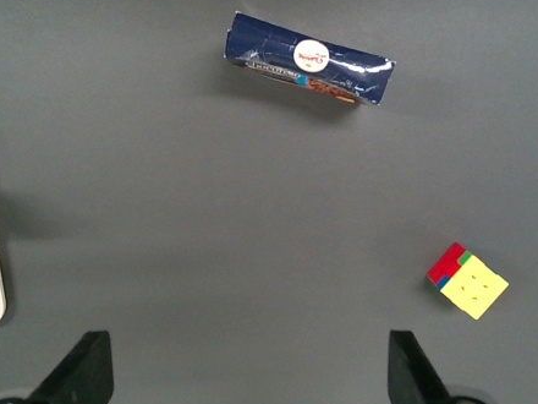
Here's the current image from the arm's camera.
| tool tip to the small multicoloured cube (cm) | 43.7 |
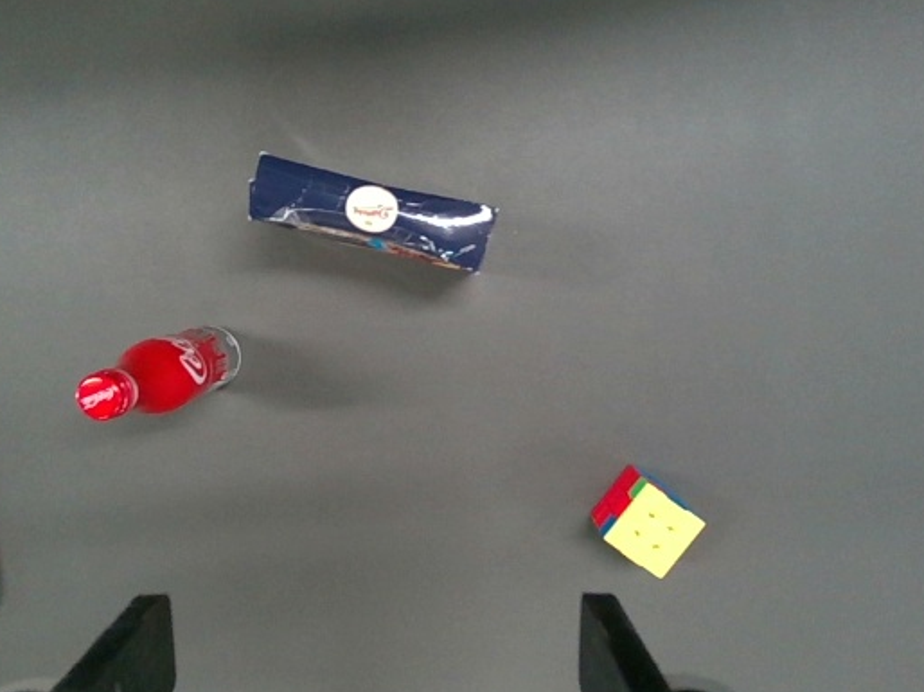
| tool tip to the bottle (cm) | 33.3 |
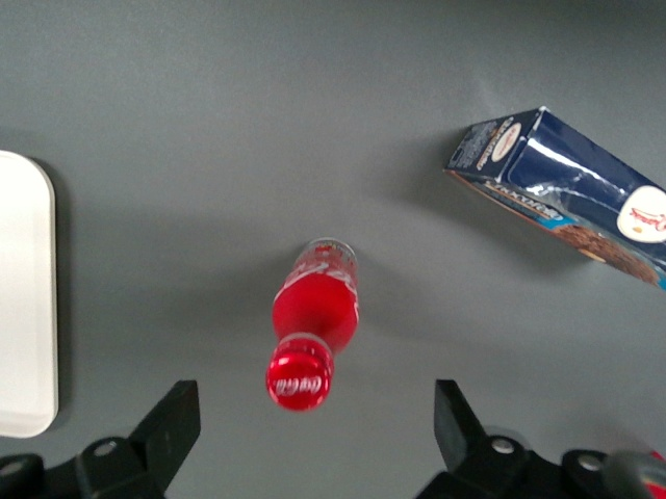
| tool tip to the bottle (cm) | 6.5 |
